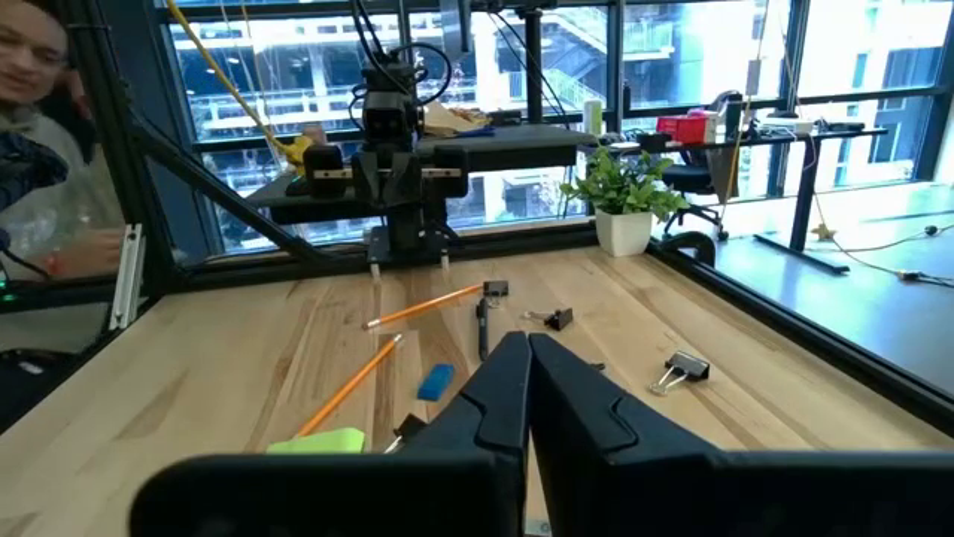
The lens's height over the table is 25 centimetres.
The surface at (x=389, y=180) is 16 centimetres above the table.
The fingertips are 20 centimetres off the table.
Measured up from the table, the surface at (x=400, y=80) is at 27 centimetres.
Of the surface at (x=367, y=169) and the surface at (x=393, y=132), the surface at (x=393, y=132) is higher.
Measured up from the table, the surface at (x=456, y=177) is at 15 centimetres.
